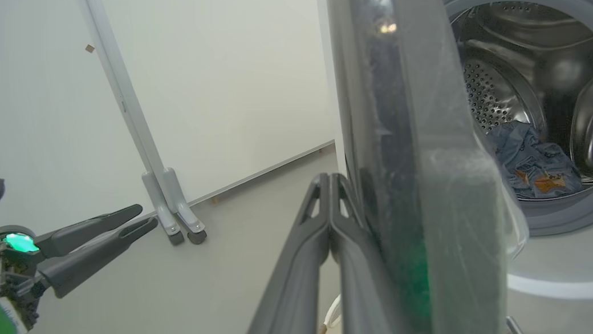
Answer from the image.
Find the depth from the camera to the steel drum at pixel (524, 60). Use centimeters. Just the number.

53.2

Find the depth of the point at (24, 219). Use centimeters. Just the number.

84.3

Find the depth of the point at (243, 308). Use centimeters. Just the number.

71.2

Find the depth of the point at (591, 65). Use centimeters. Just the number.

44.4

